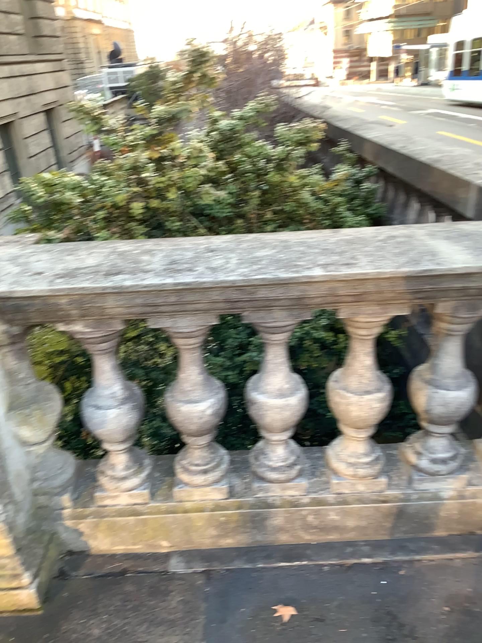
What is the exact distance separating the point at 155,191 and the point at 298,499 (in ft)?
4.37

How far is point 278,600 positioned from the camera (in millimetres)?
1689

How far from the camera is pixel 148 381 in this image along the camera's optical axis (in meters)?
2.60

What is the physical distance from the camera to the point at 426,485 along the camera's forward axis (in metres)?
1.81

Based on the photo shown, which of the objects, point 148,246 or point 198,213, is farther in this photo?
point 198,213

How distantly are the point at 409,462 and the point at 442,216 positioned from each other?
167 cm

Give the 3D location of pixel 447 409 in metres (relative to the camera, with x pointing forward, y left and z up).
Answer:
(1.71, -0.66, -0.30)

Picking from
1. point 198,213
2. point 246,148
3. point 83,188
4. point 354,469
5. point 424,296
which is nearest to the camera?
point 424,296

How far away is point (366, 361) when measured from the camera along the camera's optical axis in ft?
5.65

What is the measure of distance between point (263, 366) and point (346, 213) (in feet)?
5.65

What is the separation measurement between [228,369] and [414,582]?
124 cm

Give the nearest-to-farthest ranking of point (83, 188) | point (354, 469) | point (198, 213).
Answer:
1. point (354, 469)
2. point (83, 188)
3. point (198, 213)

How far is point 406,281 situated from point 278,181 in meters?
1.66

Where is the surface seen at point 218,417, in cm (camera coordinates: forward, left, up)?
(174, 7, -34)

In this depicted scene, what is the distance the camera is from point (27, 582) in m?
1.68

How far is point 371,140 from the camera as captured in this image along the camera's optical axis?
3539 millimetres

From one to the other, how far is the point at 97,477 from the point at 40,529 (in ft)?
0.79

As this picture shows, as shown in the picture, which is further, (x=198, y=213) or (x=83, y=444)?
(x=198, y=213)

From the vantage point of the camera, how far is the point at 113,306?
1.43 metres

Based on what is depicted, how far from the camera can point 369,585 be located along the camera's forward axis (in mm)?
1721

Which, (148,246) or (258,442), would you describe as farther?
(258,442)

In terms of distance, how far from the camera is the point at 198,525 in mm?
1851

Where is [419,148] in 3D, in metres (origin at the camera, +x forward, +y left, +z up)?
(3.00, -1.01, 0.94)
